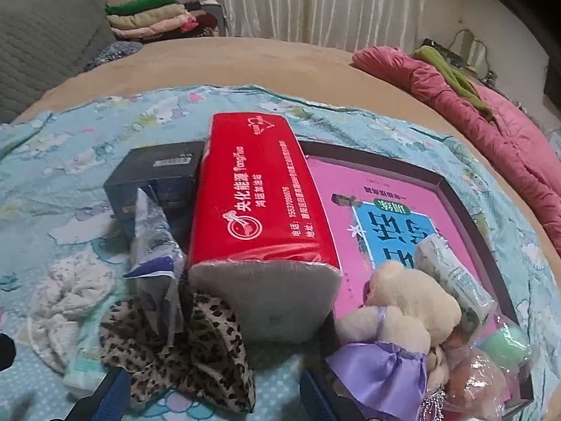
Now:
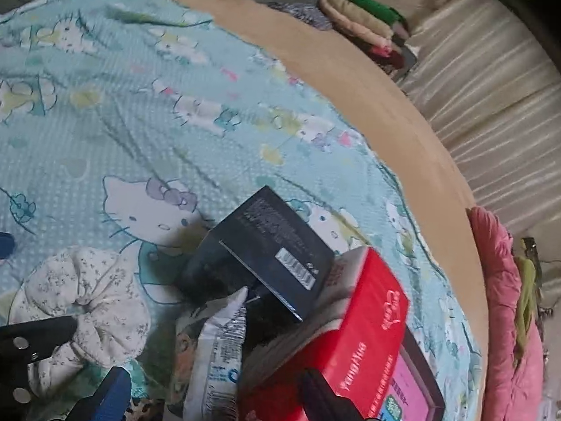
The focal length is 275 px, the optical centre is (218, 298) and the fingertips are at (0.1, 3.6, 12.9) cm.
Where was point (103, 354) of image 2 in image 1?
[85, 300]
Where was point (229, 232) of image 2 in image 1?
[117, 177]
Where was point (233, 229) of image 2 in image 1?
[118, 174]
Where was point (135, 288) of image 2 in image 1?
[94, 260]
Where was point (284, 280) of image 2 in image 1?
[169, 170]
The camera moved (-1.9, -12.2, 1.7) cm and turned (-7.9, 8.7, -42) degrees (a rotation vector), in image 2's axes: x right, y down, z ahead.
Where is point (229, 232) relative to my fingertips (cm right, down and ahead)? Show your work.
Same point in image 1: (117, 177)
Lens distortion: too large to triangulate
Depth ~ 15.3 cm
Right of the camera = (x - centre x) * depth / focal length = (229 - 218) * 15.3 / 275 = 0.6 cm
Down from the camera = (y - centre y) * depth / focal length = (232 - 298) * 15.3 / 275 = -3.7 cm
From the fingertips = (right, down, depth) - fingertips = (0.6, -3.7, 15.3) - (0.1, 3.6, 12.9) = (0.5, -7.3, 2.4) cm
Between the fingers? no
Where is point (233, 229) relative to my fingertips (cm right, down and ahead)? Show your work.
Same point in image 1: (118, 174)
Lens distortion: too large to triangulate
Depth ~ 15.5 cm
Right of the camera = (x - centre x) * depth / focal length = (233 - 218) * 15.5 / 275 = 0.8 cm
Down from the camera = (y - centre y) * depth / focal length = (229 - 298) * 15.5 / 275 = -3.9 cm
From the fingertips = (right, down, depth) - fingertips = (0.8, -3.9, 15.5) - (0.1, 3.6, 12.9) = (0.7, -7.5, 2.6) cm
Between the fingers? no
